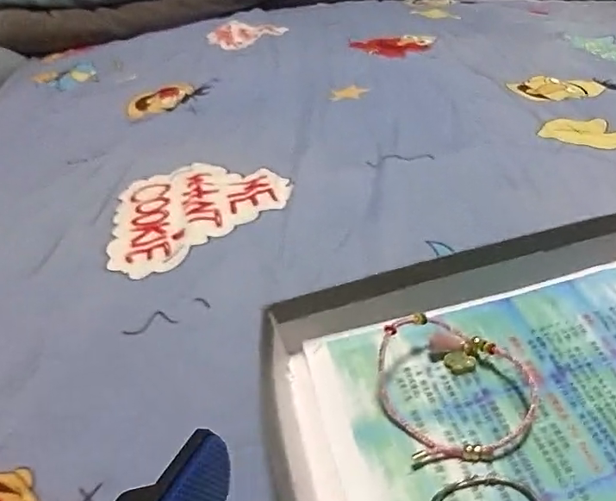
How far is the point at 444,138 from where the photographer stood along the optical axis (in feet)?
1.525

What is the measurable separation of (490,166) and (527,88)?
8.68 inches

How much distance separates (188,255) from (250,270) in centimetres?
5.3

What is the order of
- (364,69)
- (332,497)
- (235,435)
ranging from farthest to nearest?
(364,69), (235,435), (332,497)

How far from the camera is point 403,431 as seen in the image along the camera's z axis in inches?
8.84

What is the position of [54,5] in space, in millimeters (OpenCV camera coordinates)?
(-604, -547, 1020)

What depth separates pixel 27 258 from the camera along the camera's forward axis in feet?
1.297

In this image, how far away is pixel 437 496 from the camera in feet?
0.630

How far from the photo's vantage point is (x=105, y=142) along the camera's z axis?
1.877 feet

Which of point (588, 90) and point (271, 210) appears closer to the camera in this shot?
point (271, 210)

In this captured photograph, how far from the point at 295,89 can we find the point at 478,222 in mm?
357

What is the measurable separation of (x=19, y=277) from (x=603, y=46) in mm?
824

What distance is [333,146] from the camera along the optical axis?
480mm

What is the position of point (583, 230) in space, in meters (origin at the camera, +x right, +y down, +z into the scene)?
(0.157, -0.013, 0.276)

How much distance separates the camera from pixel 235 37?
86.9 centimetres

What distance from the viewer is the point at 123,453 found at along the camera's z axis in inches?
9.58

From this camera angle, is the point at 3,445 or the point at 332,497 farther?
the point at 3,445

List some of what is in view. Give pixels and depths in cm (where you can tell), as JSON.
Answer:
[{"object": "grey tray", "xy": [278, 408], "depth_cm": 22.6}, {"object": "pink cord bracelet", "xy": [455, 399]}, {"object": "cartoon-print bedspread", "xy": [347, 166], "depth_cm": 44.3}]
